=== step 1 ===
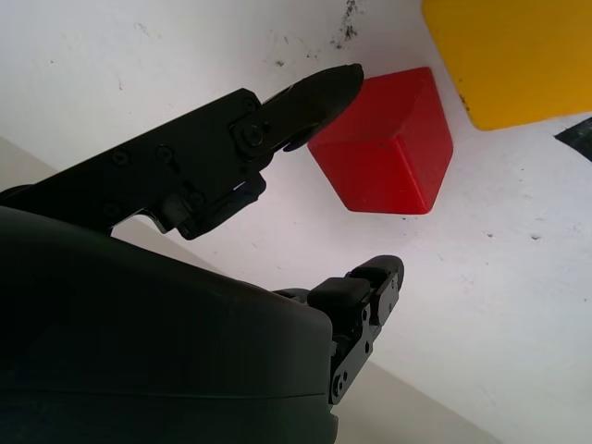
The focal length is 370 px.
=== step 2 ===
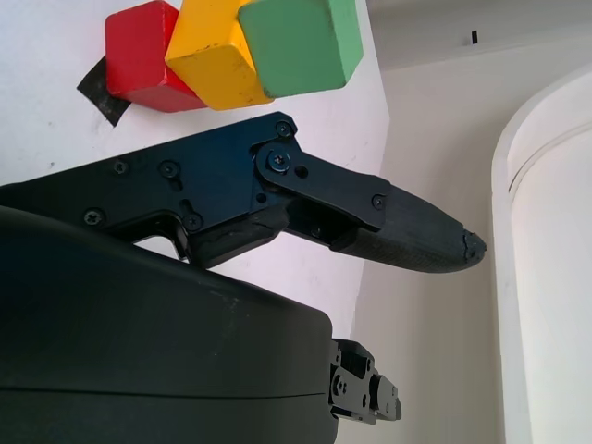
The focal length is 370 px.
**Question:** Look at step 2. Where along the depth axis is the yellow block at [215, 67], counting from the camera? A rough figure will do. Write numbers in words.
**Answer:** Twenty centimetres.

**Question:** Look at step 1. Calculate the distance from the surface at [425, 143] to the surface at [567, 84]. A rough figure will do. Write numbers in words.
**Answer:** Seven centimetres.

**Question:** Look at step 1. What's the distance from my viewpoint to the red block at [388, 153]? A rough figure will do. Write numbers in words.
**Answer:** Fourteen centimetres.

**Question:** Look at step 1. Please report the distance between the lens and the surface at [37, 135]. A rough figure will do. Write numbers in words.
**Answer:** Fifty-two centimetres.

